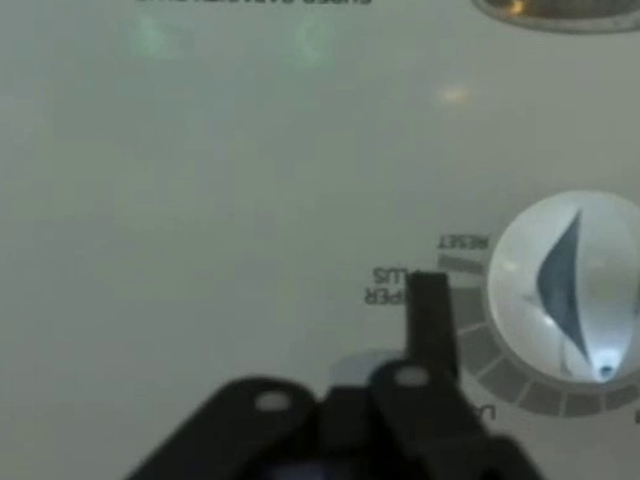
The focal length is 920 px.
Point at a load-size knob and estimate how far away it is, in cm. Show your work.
Position in the image: (584, 288)
Opposite edges: (540, 375), (612, 194)
Size in the image = √((612 − 540)² + (375 − 194)²) = 195 px
True size ≈ 3.9 cm
Depth = focal length × true size ÷ size in the image = 920 × 3.9 ÷ 195 = 18.4 cm
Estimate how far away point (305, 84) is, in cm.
19.9
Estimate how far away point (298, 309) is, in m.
0.194
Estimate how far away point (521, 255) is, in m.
0.188
